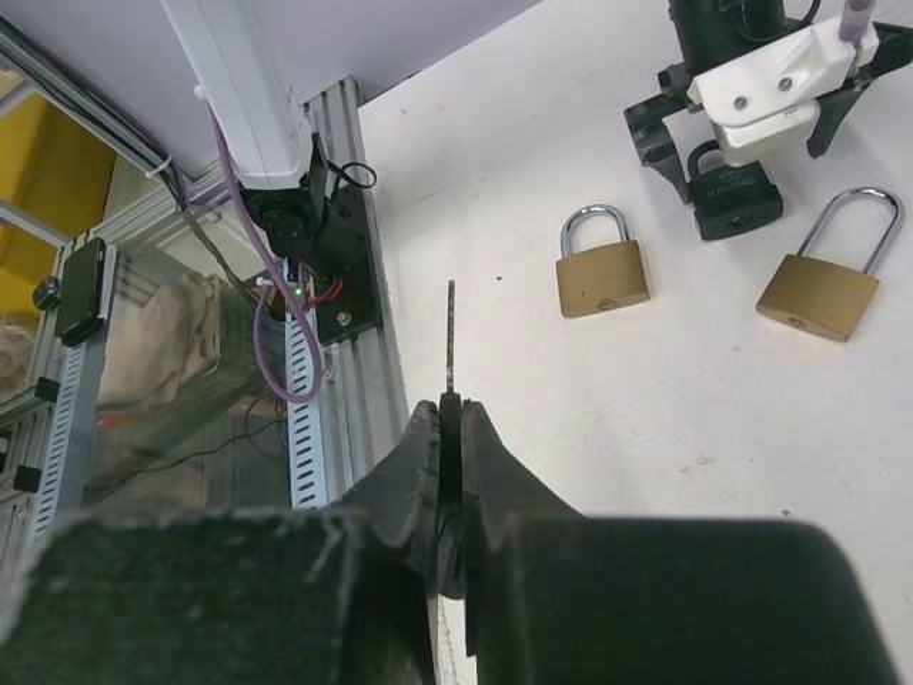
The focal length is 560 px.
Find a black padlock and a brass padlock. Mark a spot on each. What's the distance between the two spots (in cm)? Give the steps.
Black padlock: at (736, 200), depth ~ 39.9 cm
Brass padlock: at (816, 296), depth ~ 35.7 cm
Difference across the image ~ 7.9 cm
Depth difference = 39.9 - 35.7 = 4.2 cm
Straight-line distance = sqrt(difference across the image**2 + depth difference**2) = sqrt(7.9**2 + 4.2**2) = 8.9 cm
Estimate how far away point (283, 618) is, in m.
0.030
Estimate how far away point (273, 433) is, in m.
0.928
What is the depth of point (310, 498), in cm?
48.4
